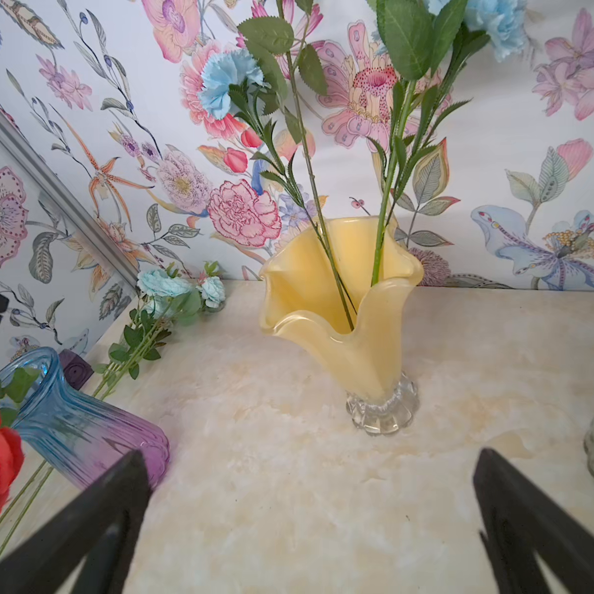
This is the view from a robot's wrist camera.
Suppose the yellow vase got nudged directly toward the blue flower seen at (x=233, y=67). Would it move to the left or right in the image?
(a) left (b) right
(a) left
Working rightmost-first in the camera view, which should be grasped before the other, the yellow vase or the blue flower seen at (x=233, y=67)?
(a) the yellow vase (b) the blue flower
(a) the yellow vase
